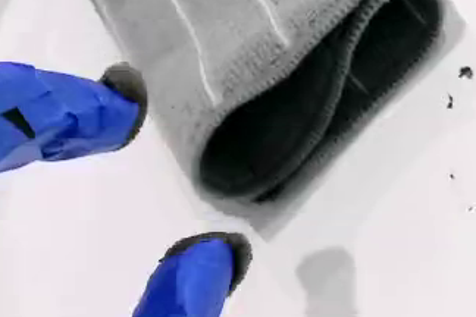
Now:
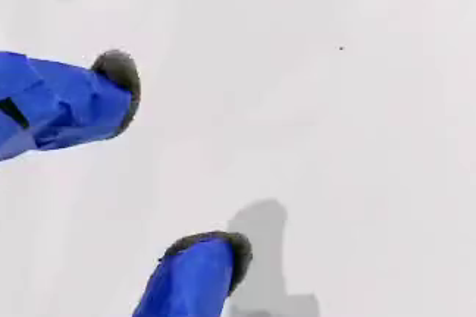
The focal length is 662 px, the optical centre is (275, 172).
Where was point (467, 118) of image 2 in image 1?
[377, 201]
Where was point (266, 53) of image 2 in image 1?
hidden
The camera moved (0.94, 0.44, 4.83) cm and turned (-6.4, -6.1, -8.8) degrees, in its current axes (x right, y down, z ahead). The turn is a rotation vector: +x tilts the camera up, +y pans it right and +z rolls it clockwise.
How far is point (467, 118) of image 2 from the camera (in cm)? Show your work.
In image 1: (377, 201)
Lens distortion: small
Corrected for the turn = (377, 201) rotated by (6.4, 6.1, 8.8) degrees = (450, 148)
Disparity in y = 148 - 118 = 30 px
Pixels from centre = 148 - 172 = -24 px
Depth = (focal length · move down - pixels from centre · move ahead) / disparity = (662 · 0.44 - (-24) · 4.83) / 30 = (291.28 - (-115.92)) / 30 = 407.2 / 30 = 13.6 cm
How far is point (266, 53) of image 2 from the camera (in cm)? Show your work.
In image 1: hidden, so can't triangulate
Estimated depth ≈ 18.2 cm
